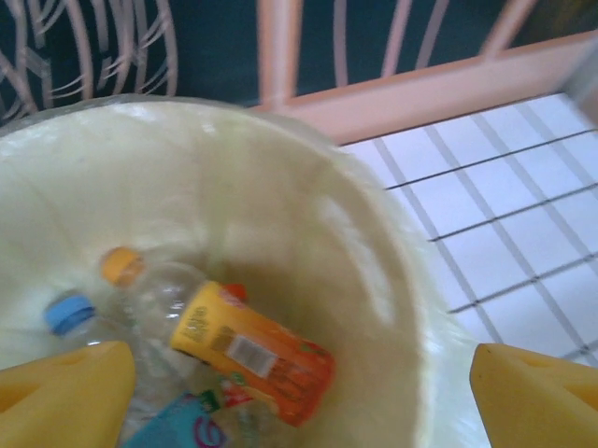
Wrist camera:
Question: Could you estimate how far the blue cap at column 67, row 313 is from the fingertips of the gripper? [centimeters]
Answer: Estimated at 25.5cm.

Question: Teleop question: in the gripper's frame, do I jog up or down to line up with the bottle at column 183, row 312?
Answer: It's down in the gripper's frame.

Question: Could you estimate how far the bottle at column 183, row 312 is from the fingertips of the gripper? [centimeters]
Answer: Estimated at 21.5cm.

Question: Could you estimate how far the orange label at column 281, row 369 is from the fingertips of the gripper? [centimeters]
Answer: Estimated at 19.7cm.

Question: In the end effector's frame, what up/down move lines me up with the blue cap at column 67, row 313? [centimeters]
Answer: Move the gripper 11.0cm down.

